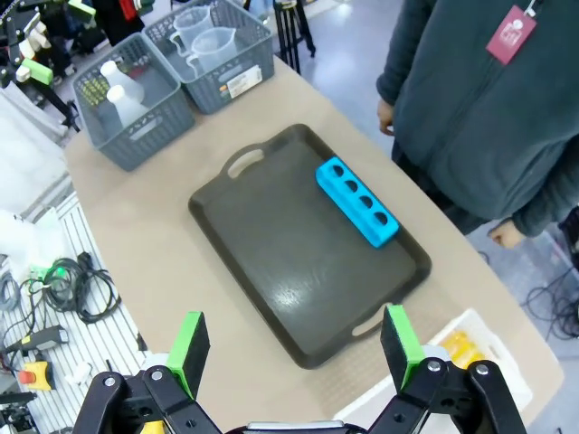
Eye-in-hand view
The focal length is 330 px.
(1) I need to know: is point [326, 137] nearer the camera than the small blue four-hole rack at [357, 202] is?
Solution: No
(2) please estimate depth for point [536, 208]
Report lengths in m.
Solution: About 0.506 metres
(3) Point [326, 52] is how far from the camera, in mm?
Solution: About 1933 millimetres
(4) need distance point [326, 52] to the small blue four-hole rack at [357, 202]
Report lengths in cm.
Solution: About 174.5 centimetres
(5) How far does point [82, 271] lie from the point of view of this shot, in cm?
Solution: About 73.5 centimetres
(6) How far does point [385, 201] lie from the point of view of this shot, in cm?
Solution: About 60.3 centimetres
